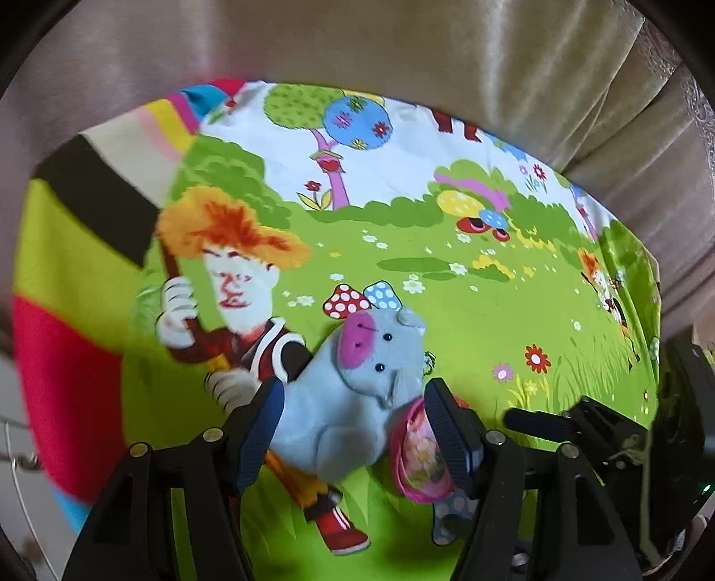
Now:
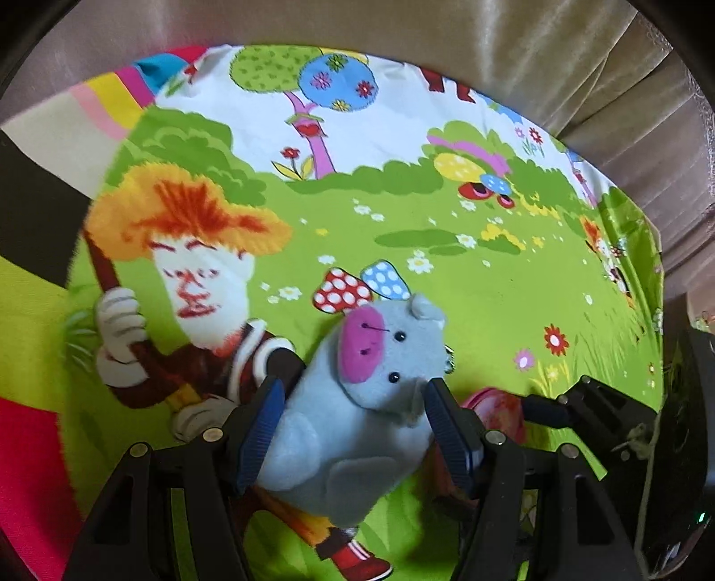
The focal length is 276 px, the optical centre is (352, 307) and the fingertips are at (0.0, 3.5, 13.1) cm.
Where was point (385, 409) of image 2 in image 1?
[371, 392]
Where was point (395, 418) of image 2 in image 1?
[378, 399]
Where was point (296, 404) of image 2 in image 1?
[301, 382]
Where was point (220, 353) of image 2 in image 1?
[247, 338]
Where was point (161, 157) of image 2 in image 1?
[208, 181]
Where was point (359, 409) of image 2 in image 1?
[350, 390]
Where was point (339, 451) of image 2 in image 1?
[331, 419]
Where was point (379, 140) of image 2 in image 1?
[390, 177]
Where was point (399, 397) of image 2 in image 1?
[383, 383]
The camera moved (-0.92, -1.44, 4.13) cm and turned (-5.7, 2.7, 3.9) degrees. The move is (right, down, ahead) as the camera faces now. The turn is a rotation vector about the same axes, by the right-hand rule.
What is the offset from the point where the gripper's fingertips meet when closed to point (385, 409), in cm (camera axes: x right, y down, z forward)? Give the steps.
Match in image 1: (371, 392)
Lens distortion: small
With the camera's turn undone = (371, 392) rotated by (5.7, -2.7, -3.9) degrees = (362, 362)
Shift in y = 362 - 409 = -47 px
Pixels from centre = 362 - 307 = 55 px
Depth = (focal length × move down - pixels from centre × move ahead) / shift = (276 × (-1.44) - 55 × 4.13) / (-47) = (-397.44 - 227.15) / (-47) = -624.59 / (-47) = 13.3 cm
Right of the camera ≈ 1.7 cm
Down from the camera ≈ 5.2 cm
Offset = (right, down, depth) - fingertips = (1.7, 5.2, 13.3) - (0.0, 3.5, 13.1) = (1.7, 1.7, 0.2) cm
If I closed now, would that point be between the fingertips? maybe
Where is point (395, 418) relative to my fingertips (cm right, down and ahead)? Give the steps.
Match in image 1: (378, 399)
Lens distortion: small
With the camera's turn undone = (378, 399) rotated by (5.7, -2.7, -3.9) degrees = (369, 368)
Shift in y = 368 - 418 = -50 px
Pixels from centre = 368 - 307 = 61 px
Depth = (focal length × move down - pixels from centre × move ahead) / shift = (276 × (-1.44) - 61 × 4.13) / (-50) = (-397.44 - 251.93) / (-50) = -649.37 / (-50) = 13.0 cm
Right of the camera ≈ 2.1 cm
Down from the camera ≈ 5.6 cm
Offset = (right, down, depth) - fingertips = (2.1, 5.6, 13.0) - (0.0, 3.5, 13.1) = (2.1, 2.1, -0.1) cm
If I closed now, would that point be between the fingertips? no
